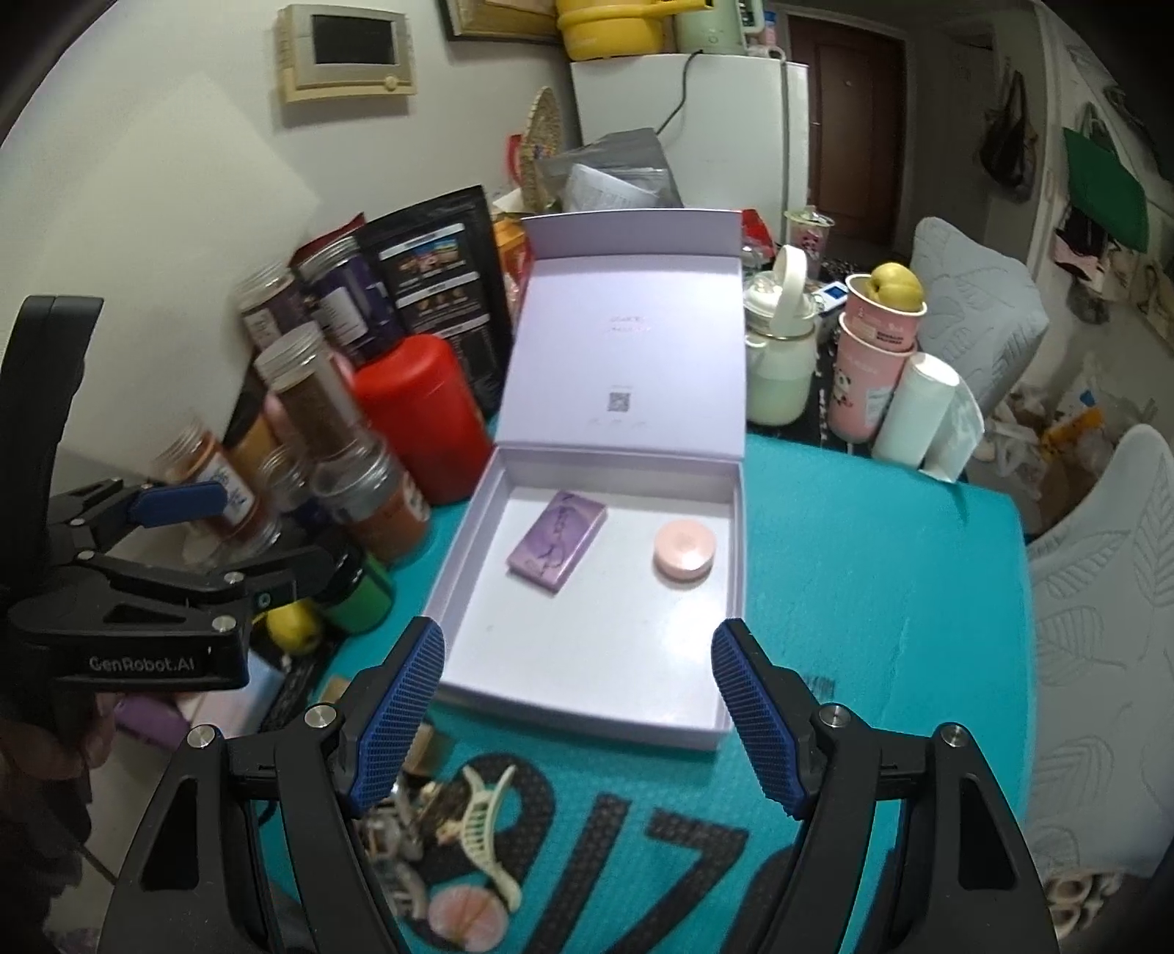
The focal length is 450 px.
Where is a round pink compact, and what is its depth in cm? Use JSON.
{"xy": [684, 555], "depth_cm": 35.2}
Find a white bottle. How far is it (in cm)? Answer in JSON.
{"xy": [778, 353], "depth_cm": 39.1}
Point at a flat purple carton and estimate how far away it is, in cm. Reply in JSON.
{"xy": [558, 540], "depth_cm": 38.6}
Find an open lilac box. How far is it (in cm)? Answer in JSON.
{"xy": [610, 646], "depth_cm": 33.5}
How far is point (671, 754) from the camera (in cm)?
27.6
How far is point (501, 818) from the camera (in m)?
0.26
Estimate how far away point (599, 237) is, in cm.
41.3
